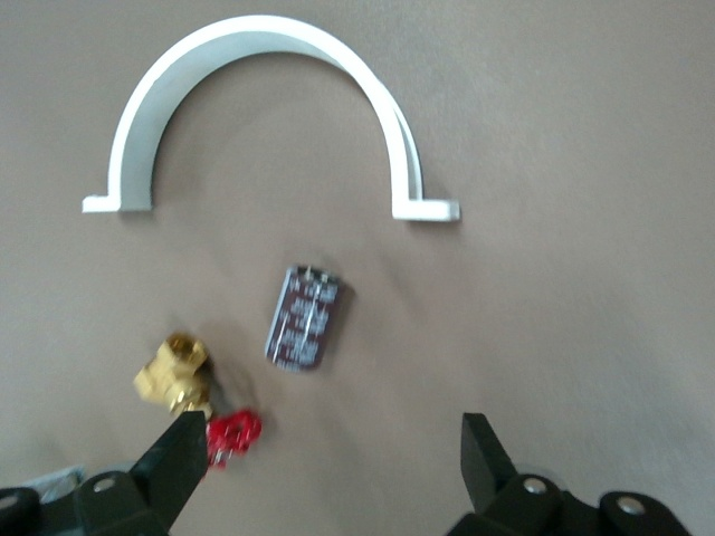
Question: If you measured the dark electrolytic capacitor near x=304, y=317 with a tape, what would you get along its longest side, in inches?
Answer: about 2.0 inches

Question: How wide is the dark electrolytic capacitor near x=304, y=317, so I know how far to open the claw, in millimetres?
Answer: about 27 millimetres

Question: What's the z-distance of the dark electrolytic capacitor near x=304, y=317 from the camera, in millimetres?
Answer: about 204 millimetres

